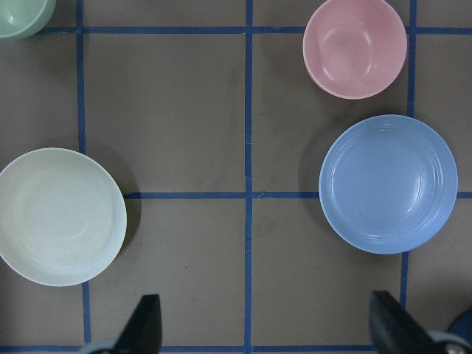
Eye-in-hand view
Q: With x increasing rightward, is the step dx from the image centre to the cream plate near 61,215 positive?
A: no
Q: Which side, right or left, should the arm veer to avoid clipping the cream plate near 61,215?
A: right
